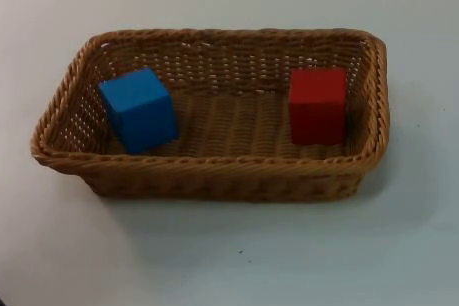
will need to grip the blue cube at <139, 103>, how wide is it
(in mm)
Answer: 58
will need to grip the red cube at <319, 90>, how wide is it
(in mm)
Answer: 48
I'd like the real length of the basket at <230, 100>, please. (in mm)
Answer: 294
